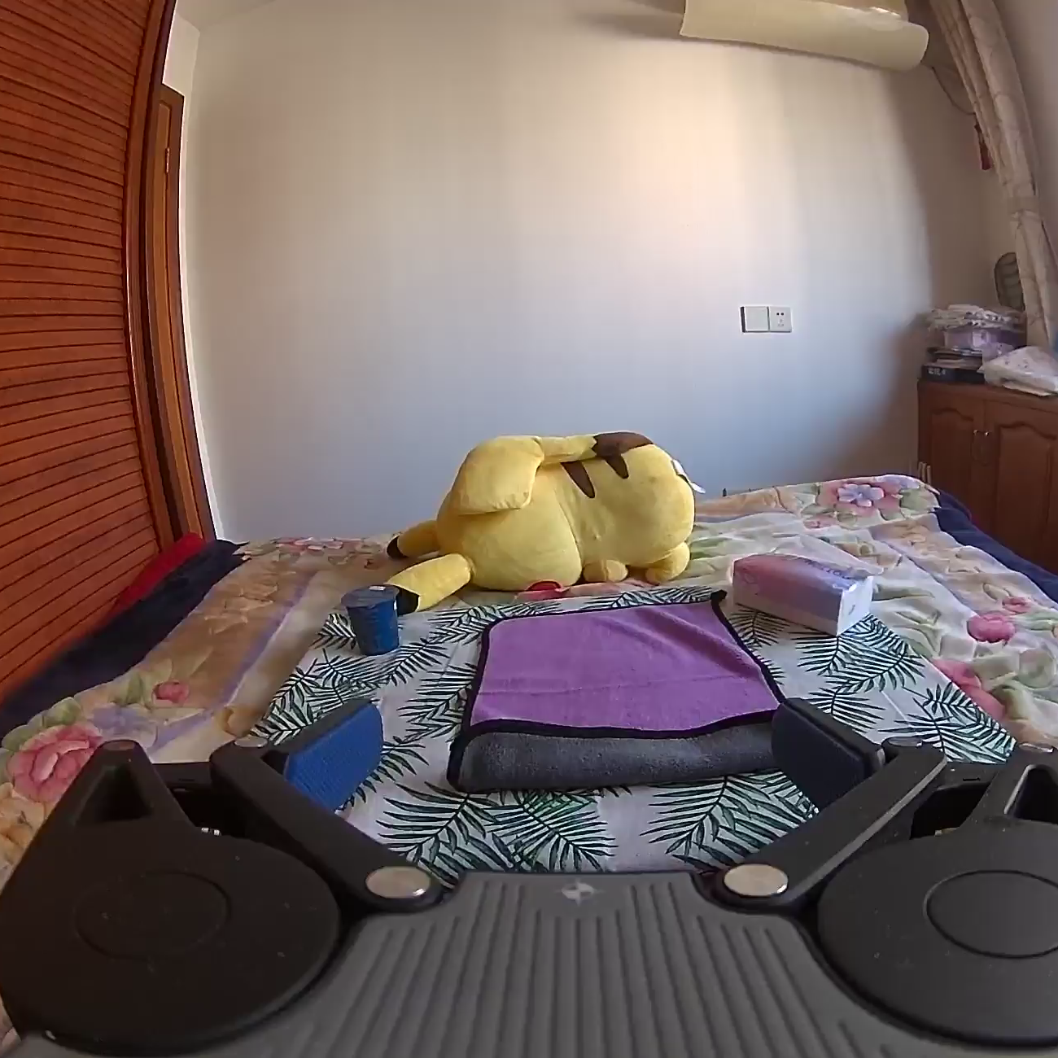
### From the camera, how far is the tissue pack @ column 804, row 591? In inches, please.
Its depth is about 26 in.

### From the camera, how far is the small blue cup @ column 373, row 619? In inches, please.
Its depth is about 26 in.

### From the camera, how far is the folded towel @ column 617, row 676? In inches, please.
Its depth is about 23 in.

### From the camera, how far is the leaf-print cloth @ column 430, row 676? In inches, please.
Its depth is about 24 in.

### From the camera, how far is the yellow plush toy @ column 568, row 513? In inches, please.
Its depth is about 35 in.

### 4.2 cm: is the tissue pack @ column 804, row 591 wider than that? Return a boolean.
true

